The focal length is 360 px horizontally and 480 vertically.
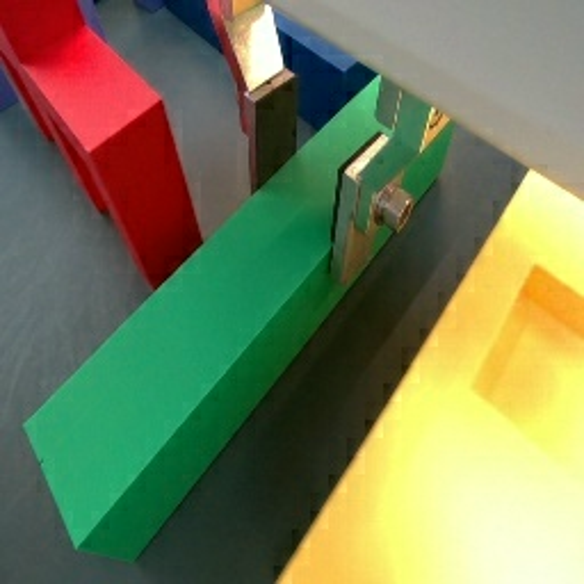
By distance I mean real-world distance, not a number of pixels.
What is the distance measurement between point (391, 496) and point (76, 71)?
15.8cm

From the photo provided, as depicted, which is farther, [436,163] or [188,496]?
[436,163]

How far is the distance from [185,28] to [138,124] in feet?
0.632

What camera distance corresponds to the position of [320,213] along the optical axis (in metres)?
0.135

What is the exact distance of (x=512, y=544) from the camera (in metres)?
0.075

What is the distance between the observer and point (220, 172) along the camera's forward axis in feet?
0.683

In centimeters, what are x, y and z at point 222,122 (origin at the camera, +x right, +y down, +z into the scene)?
(-4.0, -8.3, 22.8)

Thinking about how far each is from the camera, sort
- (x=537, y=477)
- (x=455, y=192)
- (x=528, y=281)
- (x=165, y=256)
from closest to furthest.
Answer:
(x=537, y=477)
(x=528, y=281)
(x=165, y=256)
(x=455, y=192)

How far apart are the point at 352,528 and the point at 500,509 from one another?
1.30 inches

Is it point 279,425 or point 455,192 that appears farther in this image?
point 455,192

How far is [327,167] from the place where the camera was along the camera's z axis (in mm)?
144

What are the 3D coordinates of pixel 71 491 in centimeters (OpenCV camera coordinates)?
(-6.0, 4.2, 9.9)

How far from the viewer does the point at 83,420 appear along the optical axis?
10.7 cm

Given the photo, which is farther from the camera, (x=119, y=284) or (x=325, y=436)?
(x=119, y=284)

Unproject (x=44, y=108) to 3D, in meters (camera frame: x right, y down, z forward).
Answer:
(-0.106, -0.062, 0.156)

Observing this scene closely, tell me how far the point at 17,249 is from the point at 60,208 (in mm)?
28

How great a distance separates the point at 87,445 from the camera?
0.342ft

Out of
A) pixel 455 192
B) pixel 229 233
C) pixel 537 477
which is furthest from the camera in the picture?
pixel 455 192

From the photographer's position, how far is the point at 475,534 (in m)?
0.076

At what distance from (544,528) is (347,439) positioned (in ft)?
0.232

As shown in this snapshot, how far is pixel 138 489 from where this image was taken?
103mm

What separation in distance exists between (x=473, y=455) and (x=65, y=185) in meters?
0.231

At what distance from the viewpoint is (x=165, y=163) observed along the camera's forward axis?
0.466ft
